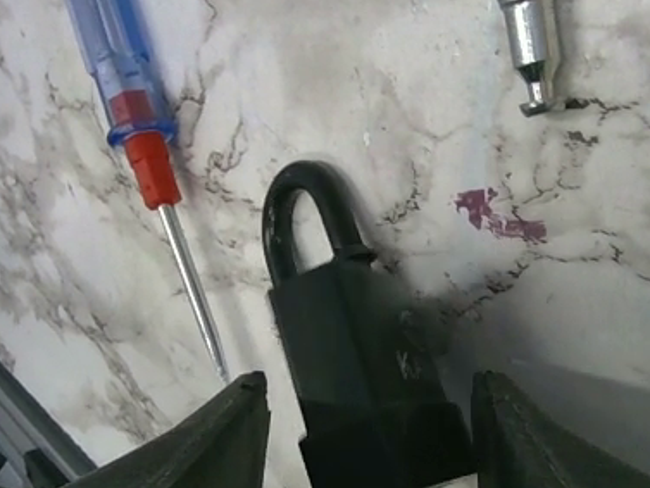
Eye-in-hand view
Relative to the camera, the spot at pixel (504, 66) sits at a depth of 0.145 m.
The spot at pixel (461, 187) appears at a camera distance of 0.159 m.
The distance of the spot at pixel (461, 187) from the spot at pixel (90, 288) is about 0.254 m.
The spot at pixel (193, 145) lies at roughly 0.253 m from the camera.
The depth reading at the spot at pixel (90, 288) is 0.360 m.
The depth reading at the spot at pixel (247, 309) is 0.243 m.
